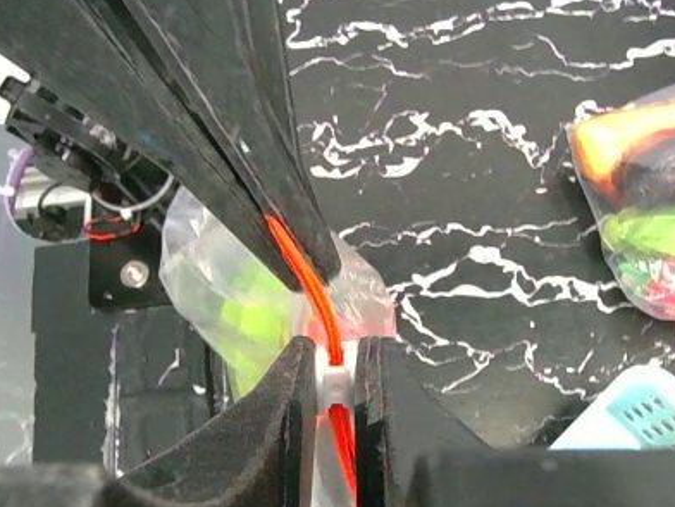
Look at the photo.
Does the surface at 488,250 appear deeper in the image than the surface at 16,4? Yep
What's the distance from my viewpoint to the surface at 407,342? About 44.8 cm
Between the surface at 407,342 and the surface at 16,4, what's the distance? About 37.0 cm
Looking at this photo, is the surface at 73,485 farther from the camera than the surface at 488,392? Nope
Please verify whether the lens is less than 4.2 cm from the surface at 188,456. Nope
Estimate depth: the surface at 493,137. About 49.3 cm
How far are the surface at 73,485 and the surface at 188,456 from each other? About 5.0 cm
